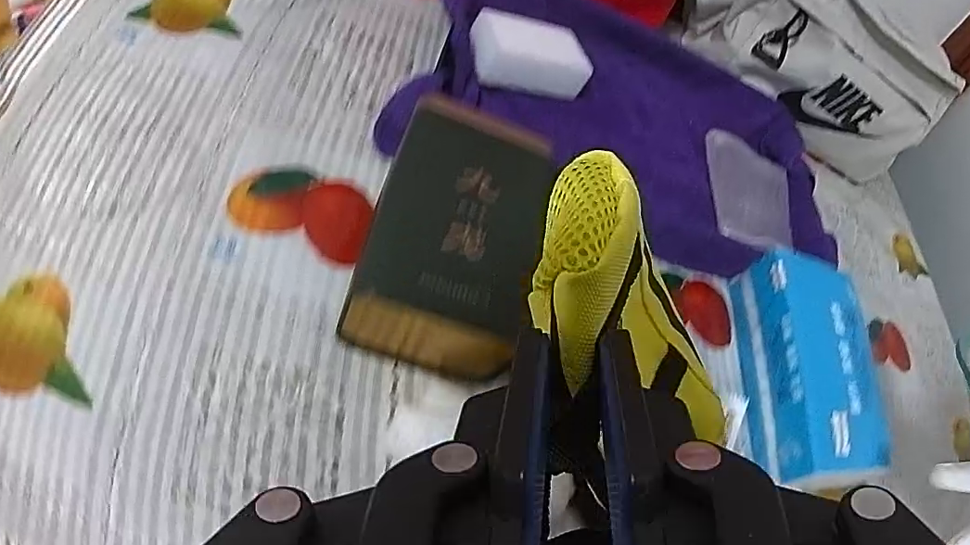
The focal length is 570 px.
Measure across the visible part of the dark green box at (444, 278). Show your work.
Physical size ≈ 13.0 cm
Opposite edges: (413, 366), (500, 122)
Size in pixels = sqrt((500 - 413)^2 + (366 - 122)^2) = 259 px
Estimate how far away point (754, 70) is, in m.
0.520
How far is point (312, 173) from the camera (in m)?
0.296
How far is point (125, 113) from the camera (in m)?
0.250
